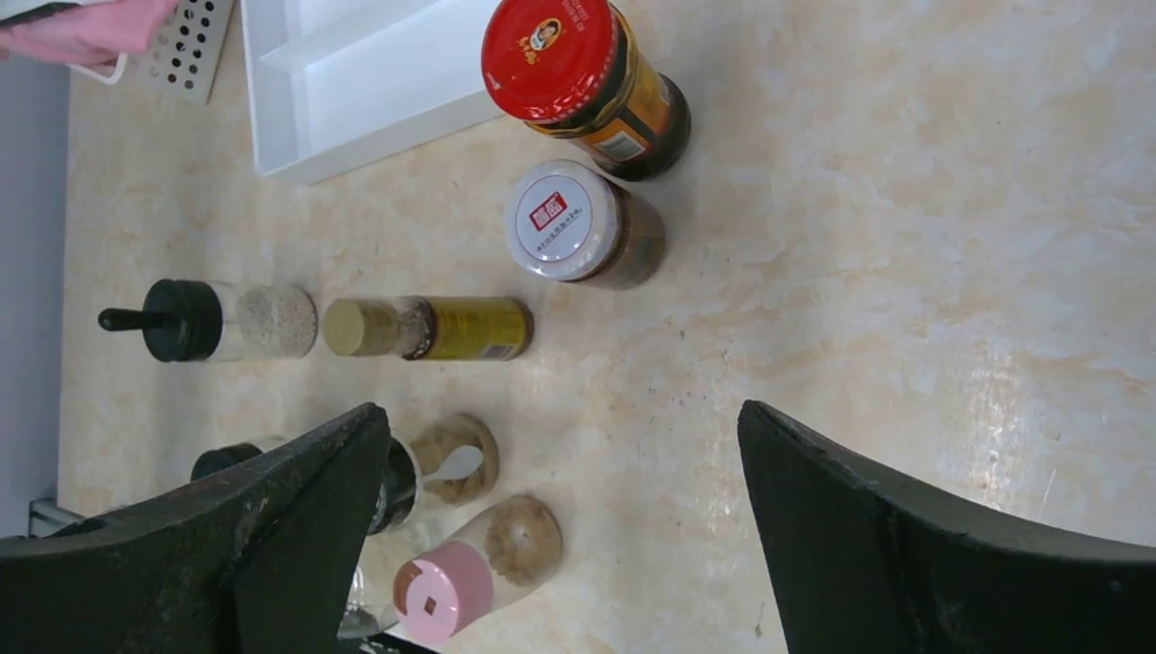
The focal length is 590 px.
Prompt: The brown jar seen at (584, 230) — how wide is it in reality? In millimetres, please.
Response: The width across the brown jar seen at (584, 230) works out to 56 mm.

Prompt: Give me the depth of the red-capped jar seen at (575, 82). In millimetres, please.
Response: As far as I can tell, the red-capped jar seen at (575, 82) is 252 mm from the camera.

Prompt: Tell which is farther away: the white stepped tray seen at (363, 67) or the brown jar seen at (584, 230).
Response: Between the white stepped tray seen at (363, 67) and the brown jar seen at (584, 230), the greater distance from the camera belongs to the white stepped tray.

